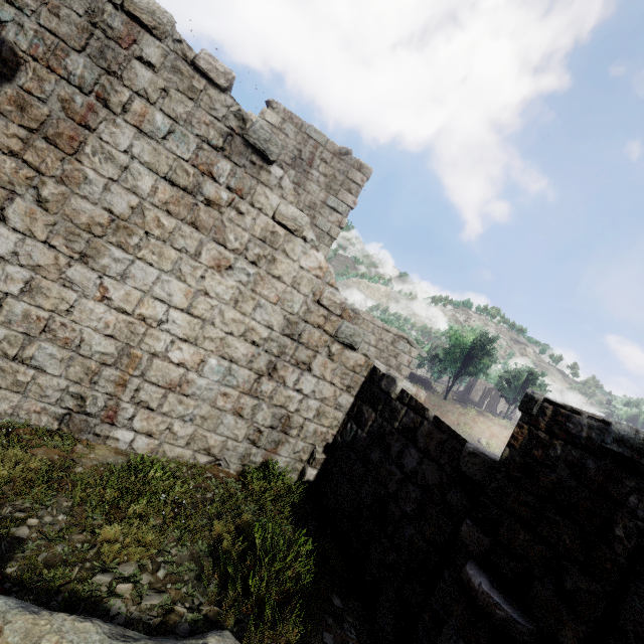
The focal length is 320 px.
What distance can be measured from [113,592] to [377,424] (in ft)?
15.3

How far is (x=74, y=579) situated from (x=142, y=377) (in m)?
3.06

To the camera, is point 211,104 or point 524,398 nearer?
point 524,398

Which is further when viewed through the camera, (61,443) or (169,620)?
(61,443)

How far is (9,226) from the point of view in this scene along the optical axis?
491 cm

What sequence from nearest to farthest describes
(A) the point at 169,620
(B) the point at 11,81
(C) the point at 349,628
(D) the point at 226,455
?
1. (A) the point at 169,620
2. (C) the point at 349,628
3. (B) the point at 11,81
4. (D) the point at 226,455

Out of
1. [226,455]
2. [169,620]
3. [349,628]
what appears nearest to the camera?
[169,620]

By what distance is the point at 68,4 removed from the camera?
15.9ft

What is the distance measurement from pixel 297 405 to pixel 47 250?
17.2 feet

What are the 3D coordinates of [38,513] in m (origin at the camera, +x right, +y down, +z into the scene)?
(-3.44, 2.33, 3.91)

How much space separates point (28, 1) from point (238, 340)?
5928 millimetres

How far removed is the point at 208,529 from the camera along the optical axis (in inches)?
193

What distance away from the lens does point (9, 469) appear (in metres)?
4.27

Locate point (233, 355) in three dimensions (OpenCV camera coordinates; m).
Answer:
(-1.76, 0.67, 6.42)

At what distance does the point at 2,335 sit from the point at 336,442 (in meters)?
6.40

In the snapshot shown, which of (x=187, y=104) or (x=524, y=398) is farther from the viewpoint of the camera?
(x=187, y=104)

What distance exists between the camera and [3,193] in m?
4.83

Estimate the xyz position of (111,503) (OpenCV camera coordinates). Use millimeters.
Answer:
(-3000, 2585, 4582)

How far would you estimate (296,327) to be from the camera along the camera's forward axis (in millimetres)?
6844

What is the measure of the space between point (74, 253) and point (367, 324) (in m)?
10.1

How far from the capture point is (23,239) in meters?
4.98

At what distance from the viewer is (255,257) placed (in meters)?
6.31

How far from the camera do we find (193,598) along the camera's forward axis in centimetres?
371
